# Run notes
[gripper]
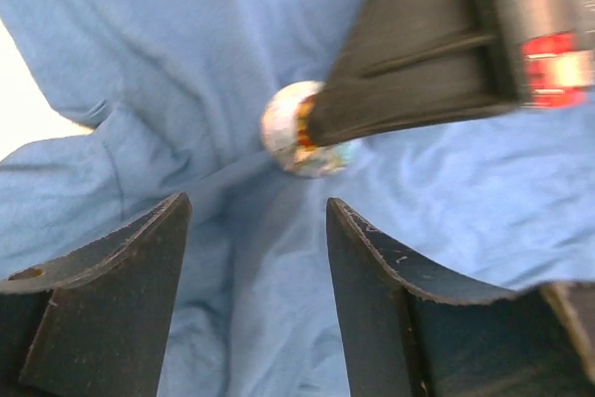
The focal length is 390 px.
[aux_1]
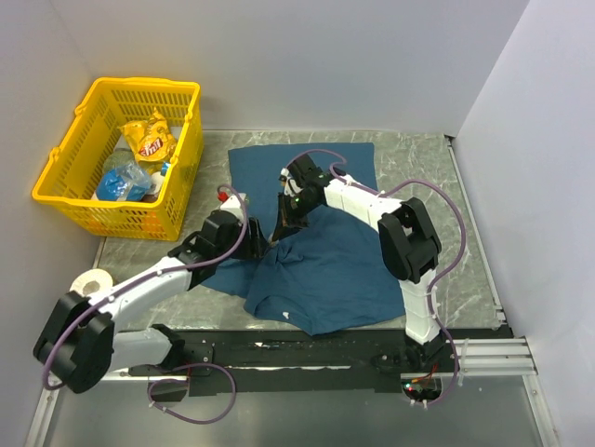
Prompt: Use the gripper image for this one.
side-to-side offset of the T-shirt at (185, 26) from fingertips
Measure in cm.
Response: 4.5 to the left

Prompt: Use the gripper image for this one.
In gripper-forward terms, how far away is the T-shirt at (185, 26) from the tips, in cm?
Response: 11.6

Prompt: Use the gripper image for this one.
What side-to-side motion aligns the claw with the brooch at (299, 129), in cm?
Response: 1.7 to the right

